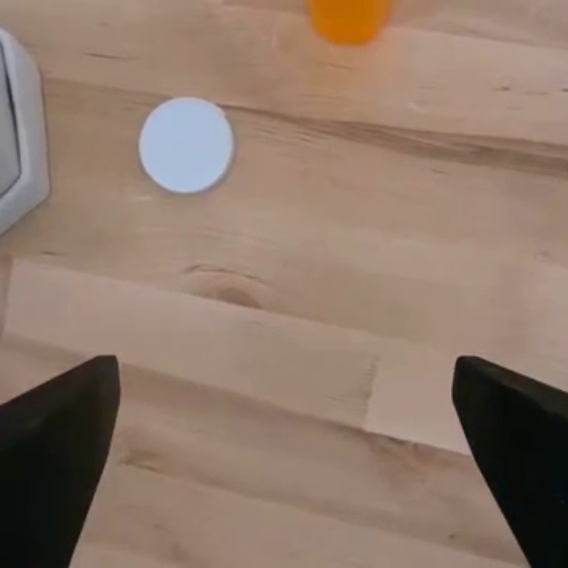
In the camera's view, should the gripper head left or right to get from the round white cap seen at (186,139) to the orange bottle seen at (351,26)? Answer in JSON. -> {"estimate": "right"}
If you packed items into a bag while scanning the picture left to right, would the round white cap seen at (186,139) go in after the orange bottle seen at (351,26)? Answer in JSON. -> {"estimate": "no"}
